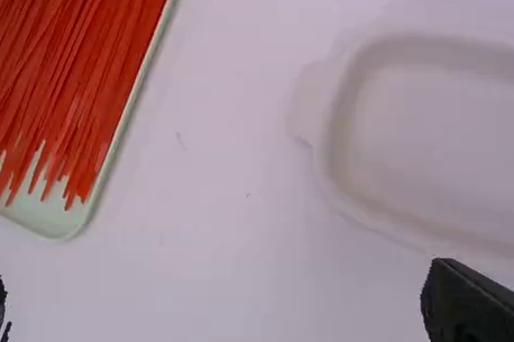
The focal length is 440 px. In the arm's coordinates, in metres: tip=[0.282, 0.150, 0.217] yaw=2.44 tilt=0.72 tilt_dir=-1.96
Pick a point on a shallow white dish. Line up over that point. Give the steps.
Shallow white dish: pixel (458, 144)
Going straight down, the gripper lands at: (306, 243)
Offset right in the image ≈ 0.113 m
Offset up in the image ≈ 0.069 m
Image right, in the arm's axes = (cos(yaw), sin(yaw)) = (cos(2.44), sin(2.44)) = (-0.764, 0.645)
Image up, in the arm's axes = (-sin(yaw), cos(yaw)) = (-0.645, -0.764)
Move = offset right × image right + offset up × image up = 0.113 × (-0.764, 0.645) + 0.069 × (-0.645, -0.764) = (-0.131, 0.020) m
New position = tip + move = (0.282, 0.150) + (-0.131, 0.020) = (0.151, 0.170) m
Length of the move = √((-0.131)² + 0.020²) = 0.133 m
Lined up already (within 0.02 m)? 0.133 ≥ 0.02, so no
